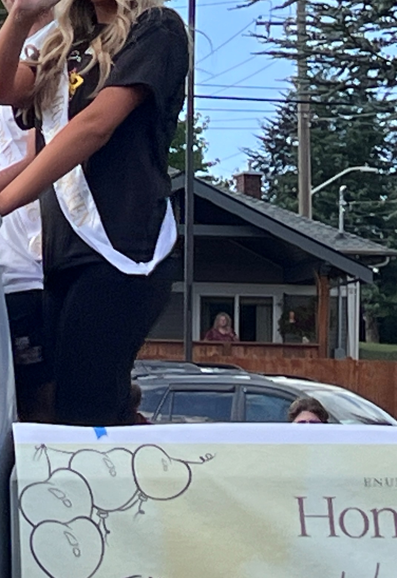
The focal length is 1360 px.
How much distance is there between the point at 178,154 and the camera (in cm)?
2889

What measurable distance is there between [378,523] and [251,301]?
1128 inches

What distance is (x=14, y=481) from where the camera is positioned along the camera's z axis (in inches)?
90.0

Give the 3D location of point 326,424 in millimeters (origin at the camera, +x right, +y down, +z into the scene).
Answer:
(247, 260, 2635)

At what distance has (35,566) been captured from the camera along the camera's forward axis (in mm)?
2226

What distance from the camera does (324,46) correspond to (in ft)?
61.5

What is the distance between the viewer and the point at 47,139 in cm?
319

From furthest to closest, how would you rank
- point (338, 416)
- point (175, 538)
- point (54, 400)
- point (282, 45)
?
point (282, 45) → point (338, 416) → point (54, 400) → point (175, 538)

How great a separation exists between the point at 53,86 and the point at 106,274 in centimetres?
55

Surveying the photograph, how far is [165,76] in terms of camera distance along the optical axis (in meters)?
2.97

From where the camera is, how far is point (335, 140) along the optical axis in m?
66.9

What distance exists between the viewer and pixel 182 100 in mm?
3090

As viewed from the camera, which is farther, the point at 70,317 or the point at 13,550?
the point at 70,317

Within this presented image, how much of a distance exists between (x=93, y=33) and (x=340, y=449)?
133 centimetres

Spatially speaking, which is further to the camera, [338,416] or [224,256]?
[224,256]

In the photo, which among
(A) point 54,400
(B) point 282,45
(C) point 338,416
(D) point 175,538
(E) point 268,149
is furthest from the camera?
(E) point 268,149

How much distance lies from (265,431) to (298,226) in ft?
86.2

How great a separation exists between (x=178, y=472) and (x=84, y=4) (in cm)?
134

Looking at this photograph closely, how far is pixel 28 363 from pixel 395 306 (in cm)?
6513

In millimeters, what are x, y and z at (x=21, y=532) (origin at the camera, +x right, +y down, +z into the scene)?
(-290, 398, 2243)

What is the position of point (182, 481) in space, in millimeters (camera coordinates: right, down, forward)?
(-26, 321, 2292)

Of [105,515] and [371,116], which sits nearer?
[105,515]

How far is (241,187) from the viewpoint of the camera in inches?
1548
